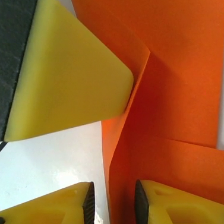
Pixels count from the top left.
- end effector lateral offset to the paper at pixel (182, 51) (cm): right 3
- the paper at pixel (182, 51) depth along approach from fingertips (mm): 32
